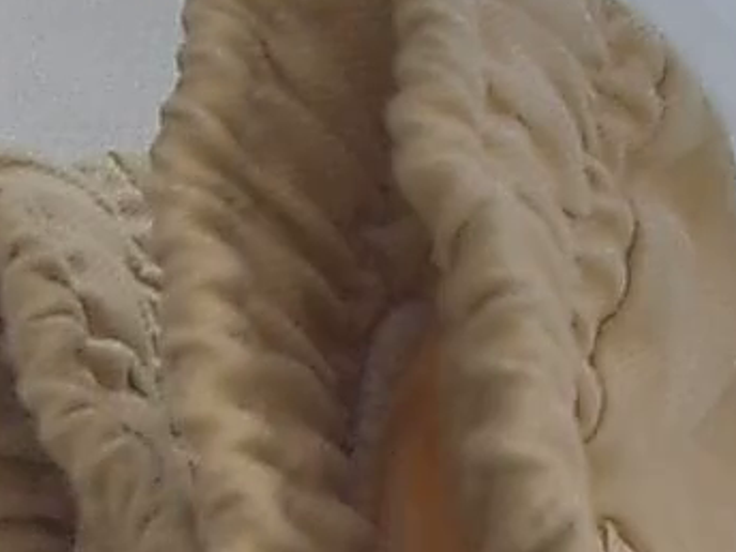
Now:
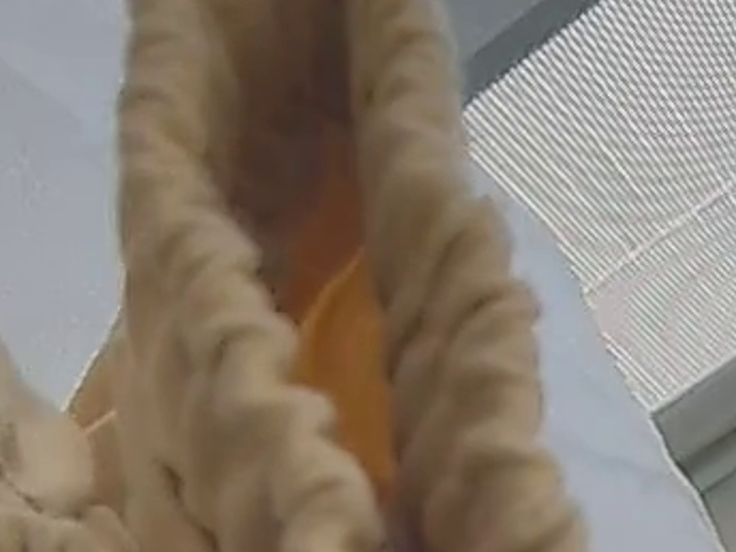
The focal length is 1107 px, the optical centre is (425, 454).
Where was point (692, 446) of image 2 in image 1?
out of view
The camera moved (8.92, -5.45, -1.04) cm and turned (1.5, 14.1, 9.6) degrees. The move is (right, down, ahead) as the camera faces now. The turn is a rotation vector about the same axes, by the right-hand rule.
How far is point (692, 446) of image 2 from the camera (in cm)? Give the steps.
Same point in image 1: out of view, so can't triangulate
Depth: about 209.3 cm
